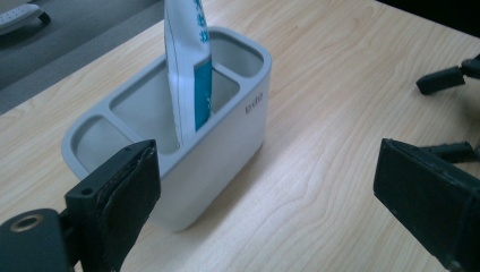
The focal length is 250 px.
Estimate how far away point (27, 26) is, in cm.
146.8
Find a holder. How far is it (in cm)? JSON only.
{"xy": [226, 147], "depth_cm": 19.4}
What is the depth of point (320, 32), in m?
0.367
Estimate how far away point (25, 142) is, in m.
0.293
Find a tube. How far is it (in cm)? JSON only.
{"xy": [189, 62], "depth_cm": 17.2}
